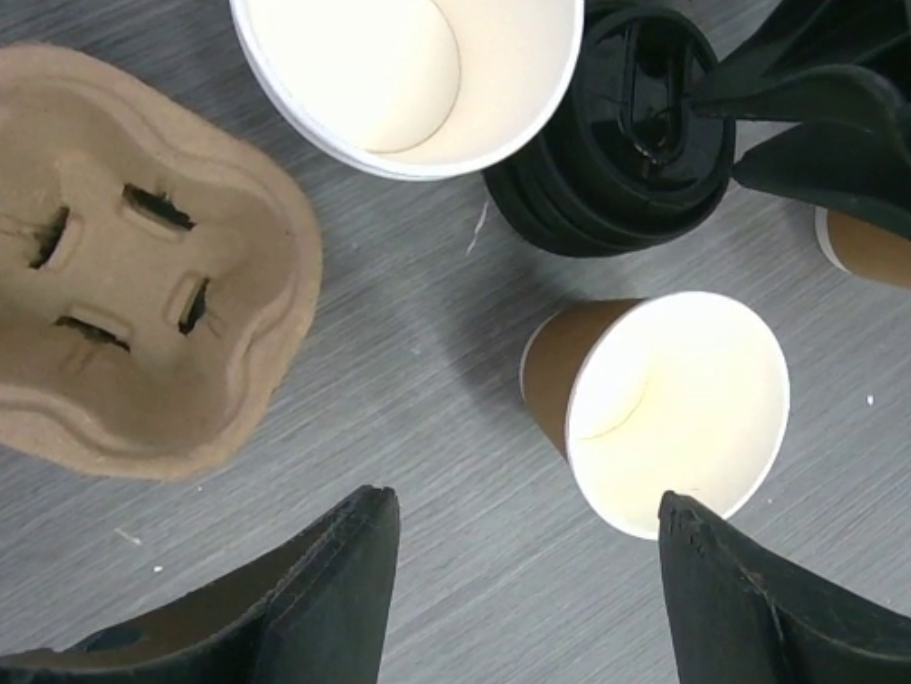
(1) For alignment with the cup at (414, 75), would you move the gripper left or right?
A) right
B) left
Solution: B
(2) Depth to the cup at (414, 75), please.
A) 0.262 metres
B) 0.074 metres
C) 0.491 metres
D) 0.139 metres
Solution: A
